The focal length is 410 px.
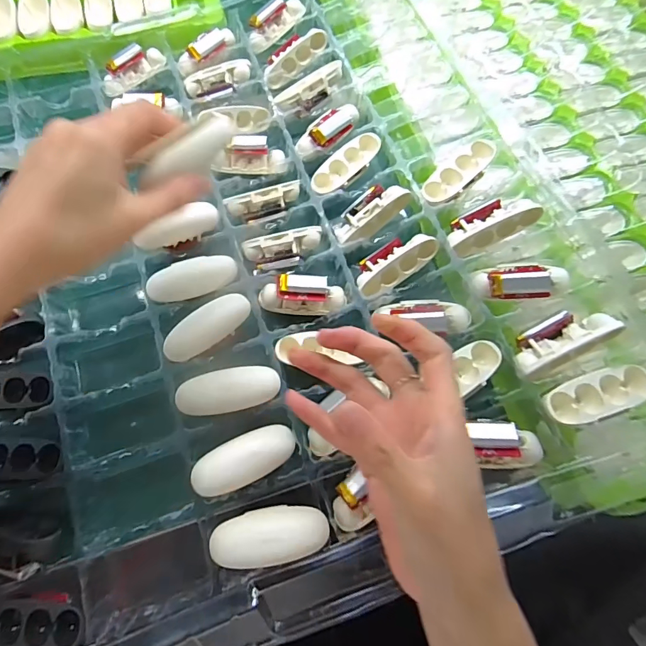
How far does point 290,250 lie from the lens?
1.010 ft

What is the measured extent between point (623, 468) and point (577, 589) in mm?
985

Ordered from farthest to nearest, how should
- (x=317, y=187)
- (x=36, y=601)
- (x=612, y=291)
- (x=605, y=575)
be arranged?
(x=605, y=575) → (x=612, y=291) → (x=317, y=187) → (x=36, y=601)

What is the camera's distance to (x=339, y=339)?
0.240m

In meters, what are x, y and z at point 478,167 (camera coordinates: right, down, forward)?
(0.112, -0.117, 0.310)

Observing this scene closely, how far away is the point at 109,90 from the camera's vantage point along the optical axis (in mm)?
333

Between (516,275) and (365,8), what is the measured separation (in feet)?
1.017

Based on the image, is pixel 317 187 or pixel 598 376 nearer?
pixel 598 376

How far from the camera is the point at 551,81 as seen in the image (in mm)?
408

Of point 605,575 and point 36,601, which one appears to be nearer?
point 36,601

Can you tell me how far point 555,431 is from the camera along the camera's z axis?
0.272 meters

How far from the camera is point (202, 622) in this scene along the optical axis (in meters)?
0.236

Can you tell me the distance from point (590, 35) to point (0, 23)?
60.8 centimetres

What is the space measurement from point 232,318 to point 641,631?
100.4cm

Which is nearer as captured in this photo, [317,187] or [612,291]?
[317,187]

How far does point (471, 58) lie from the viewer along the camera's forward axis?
394 mm

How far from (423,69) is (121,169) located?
1.099ft

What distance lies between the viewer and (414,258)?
1.004 ft

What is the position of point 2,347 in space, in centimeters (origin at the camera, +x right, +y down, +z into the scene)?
(-22.1, 1.7, 25.7)

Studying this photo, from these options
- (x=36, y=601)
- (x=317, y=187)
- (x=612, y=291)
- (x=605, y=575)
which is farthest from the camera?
(x=605, y=575)

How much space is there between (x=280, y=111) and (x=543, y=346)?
26.3 centimetres

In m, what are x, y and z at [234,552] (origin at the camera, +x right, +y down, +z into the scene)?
(-0.053, 0.127, 0.248)

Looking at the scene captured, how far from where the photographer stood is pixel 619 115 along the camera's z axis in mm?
416
